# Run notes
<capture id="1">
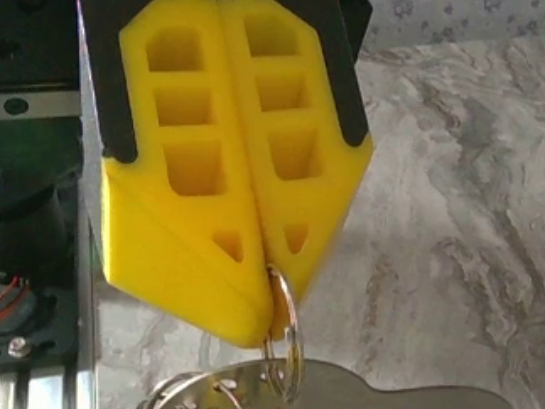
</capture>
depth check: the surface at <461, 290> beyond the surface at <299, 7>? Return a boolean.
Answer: True
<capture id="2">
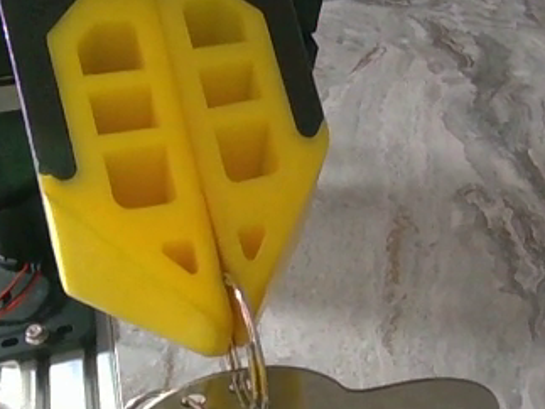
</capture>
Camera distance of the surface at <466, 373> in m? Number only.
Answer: 0.391
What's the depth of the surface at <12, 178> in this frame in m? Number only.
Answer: 0.382
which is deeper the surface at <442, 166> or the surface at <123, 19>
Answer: surface at <442, 166>
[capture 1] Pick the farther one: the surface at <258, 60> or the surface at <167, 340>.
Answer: surface at <167, 340>
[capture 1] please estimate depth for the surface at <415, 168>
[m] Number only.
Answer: 0.587
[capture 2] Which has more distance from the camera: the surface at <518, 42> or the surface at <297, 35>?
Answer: surface at <518, 42>
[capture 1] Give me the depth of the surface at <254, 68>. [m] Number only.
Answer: 0.123
